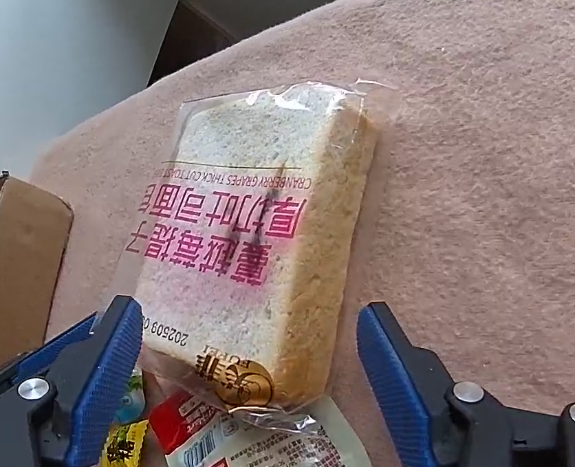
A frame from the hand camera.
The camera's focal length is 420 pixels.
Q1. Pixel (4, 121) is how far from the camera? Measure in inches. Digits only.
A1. 16.9

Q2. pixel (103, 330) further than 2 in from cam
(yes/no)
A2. Yes.

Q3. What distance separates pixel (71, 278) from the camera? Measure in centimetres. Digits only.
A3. 27.1

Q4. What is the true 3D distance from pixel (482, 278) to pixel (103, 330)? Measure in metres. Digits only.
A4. 0.104

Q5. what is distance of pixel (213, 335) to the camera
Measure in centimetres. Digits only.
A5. 12.3

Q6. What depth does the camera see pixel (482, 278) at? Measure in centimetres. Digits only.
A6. 11.4

